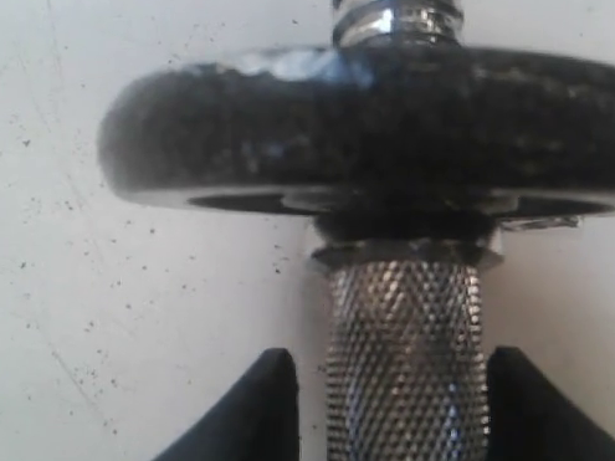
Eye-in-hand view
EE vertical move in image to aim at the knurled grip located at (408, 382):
Up
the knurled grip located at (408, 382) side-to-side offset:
2 millimeters right
